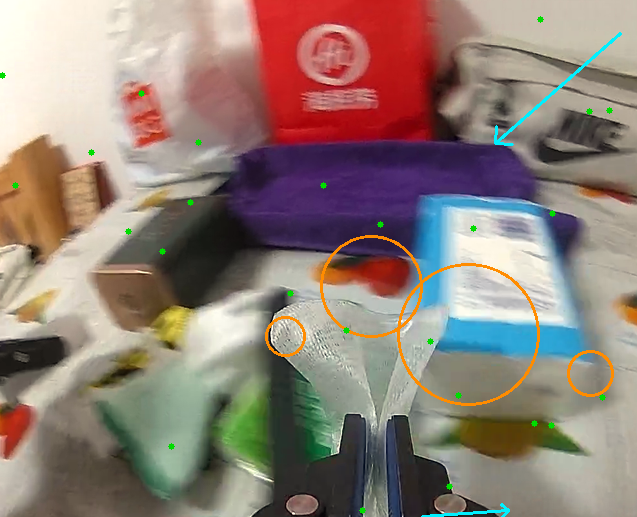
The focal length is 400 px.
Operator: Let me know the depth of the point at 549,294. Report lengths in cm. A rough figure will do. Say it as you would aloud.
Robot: nineteen centimetres
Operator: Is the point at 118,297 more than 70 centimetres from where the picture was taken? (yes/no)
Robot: no
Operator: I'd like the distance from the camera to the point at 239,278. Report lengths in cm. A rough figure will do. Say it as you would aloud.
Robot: thirty-five centimetres
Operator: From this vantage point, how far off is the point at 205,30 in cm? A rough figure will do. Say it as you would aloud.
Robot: forty-nine centimetres
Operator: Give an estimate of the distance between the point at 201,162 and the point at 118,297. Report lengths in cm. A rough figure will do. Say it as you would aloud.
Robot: thirty-two centimetres
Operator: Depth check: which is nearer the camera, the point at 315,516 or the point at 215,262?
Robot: the point at 315,516
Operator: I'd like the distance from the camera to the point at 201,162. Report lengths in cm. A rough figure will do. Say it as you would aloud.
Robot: fifty-seven centimetres
